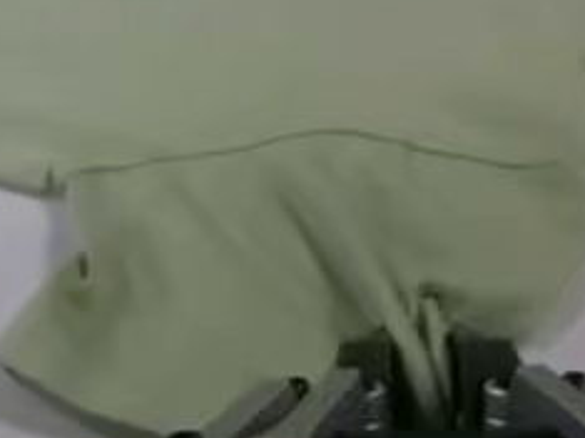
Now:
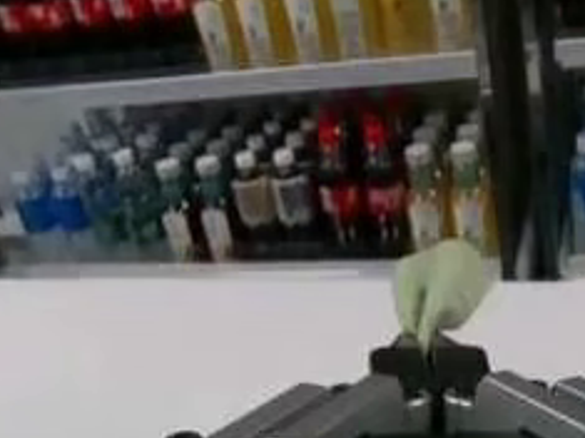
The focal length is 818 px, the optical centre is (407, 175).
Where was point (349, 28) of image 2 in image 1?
out of view
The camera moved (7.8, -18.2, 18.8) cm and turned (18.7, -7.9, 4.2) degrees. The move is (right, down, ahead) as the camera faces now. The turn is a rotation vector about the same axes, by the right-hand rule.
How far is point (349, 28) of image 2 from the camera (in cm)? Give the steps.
Same point in image 1: out of view, so can't triangulate
Depth by eye ≈ 118.9 cm
